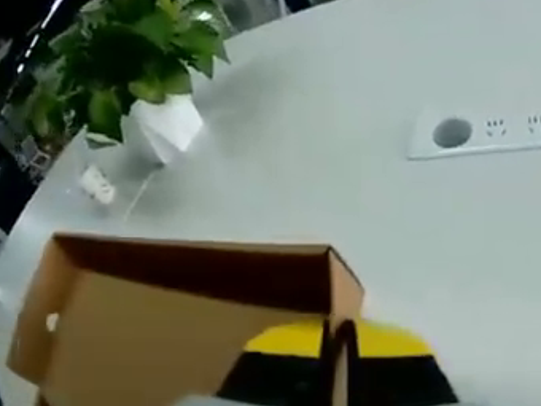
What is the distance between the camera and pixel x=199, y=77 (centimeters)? Somewhere near 86.0 centimeters.
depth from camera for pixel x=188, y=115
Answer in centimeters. Somewhere near 56.6 centimeters.
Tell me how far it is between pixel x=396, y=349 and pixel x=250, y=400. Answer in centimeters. The distance is about 4.6 centimeters.
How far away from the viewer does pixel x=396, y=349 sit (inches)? Pixel x=396, y=349 sits about 3.5 inches away.
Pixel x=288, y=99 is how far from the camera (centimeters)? About 50.2 centimeters.
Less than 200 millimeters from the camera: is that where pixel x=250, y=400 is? Yes
